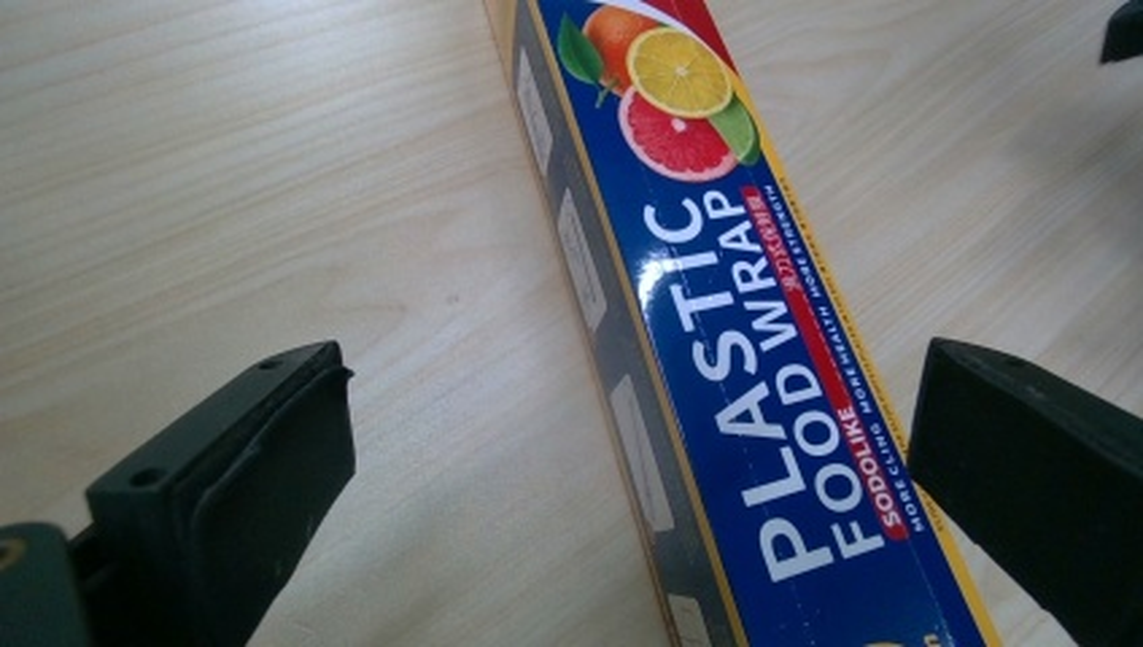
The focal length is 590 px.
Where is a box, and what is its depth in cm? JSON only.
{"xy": [804, 556], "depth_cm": 11.3}
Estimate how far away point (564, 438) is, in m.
0.17
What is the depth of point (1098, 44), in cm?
29.6
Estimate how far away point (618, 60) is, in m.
0.15
